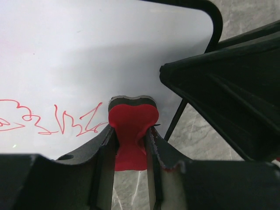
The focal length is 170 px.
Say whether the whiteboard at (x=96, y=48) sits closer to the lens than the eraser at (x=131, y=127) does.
Yes.

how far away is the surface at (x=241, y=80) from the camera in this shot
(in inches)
About 3.4 inches.

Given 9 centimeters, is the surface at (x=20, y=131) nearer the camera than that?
No.

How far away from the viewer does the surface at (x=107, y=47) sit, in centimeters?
About 10.0 centimeters.

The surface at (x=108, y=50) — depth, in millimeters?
About 102 millimeters.

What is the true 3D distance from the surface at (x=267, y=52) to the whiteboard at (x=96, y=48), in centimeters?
About 8.5 centimeters.

